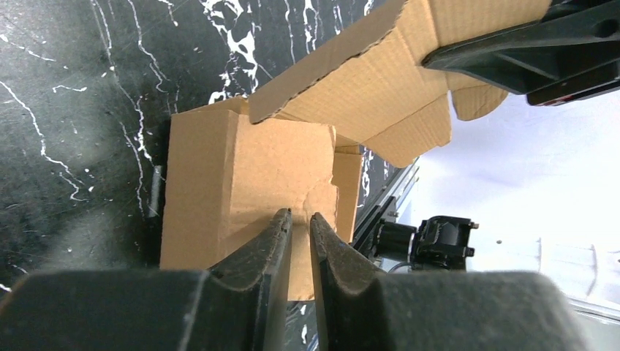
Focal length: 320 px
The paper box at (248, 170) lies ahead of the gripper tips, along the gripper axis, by 1.0 centimetres.
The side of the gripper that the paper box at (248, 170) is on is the left.
